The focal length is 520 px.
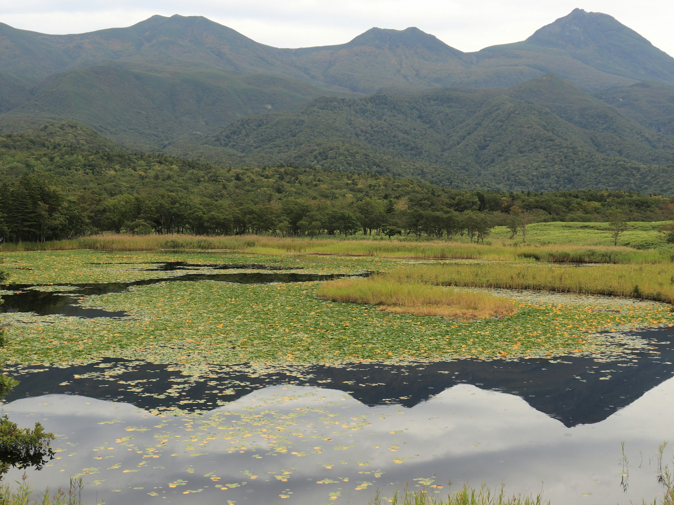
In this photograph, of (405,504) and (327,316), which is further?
(327,316)

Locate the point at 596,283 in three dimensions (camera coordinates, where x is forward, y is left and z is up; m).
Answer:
(34.07, -16.59, -1.99)

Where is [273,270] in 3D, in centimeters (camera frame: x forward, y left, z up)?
(4725, 579, -160)

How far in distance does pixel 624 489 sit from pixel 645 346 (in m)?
12.6

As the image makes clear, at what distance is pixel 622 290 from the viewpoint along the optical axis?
3278cm

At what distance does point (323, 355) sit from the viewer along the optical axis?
17.7m

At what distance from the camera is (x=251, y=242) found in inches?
2939

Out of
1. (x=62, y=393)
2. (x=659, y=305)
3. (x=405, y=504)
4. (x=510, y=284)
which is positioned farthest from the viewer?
(x=510, y=284)

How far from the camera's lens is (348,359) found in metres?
17.5

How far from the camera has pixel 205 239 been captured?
7377cm

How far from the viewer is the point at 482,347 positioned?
19.2m

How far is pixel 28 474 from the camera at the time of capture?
9.19 meters

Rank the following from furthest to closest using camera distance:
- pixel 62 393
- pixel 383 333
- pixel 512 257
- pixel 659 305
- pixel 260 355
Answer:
pixel 512 257, pixel 659 305, pixel 383 333, pixel 260 355, pixel 62 393

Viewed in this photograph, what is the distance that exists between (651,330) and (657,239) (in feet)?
173

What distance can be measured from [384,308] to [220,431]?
1589cm

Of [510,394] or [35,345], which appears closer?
[510,394]

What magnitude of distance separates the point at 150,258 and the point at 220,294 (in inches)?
1155

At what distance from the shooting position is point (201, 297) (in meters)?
29.6

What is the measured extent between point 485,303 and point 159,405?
1769cm

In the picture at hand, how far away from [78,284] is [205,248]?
121 ft

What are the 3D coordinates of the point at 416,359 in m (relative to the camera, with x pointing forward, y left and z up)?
(17.56, -2.65, -3.56)

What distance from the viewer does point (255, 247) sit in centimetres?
7100

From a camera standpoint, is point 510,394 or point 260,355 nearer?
point 510,394
